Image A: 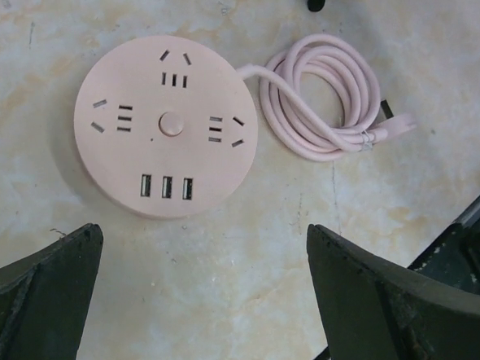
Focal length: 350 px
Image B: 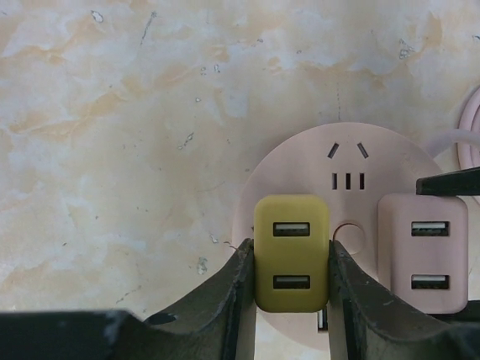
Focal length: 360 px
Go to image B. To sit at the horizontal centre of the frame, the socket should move left.
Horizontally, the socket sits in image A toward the left.
